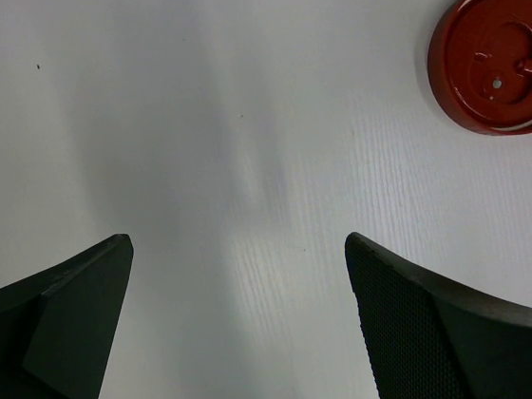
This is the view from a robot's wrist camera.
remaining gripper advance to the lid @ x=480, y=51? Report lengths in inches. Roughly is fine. 7
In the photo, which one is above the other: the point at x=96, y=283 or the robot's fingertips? the robot's fingertips
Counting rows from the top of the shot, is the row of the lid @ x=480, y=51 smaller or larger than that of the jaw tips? smaller
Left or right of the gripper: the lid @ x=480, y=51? right
